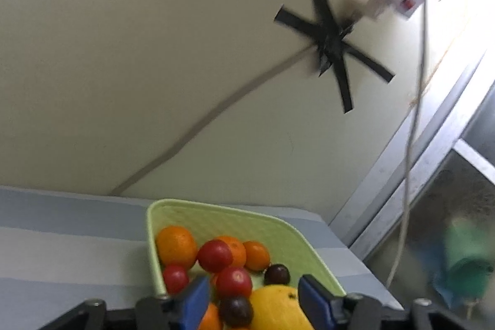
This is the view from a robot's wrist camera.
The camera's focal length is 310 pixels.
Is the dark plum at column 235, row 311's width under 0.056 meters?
Yep
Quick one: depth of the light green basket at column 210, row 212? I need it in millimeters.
I'd say 296 millimeters.
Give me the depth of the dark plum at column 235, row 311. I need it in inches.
8.0 inches or so.
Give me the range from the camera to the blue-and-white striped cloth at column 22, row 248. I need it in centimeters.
Close to 20.2 centimeters.
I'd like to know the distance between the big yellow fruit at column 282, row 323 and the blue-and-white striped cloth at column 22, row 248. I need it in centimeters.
They're about 21.9 centimeters apart.
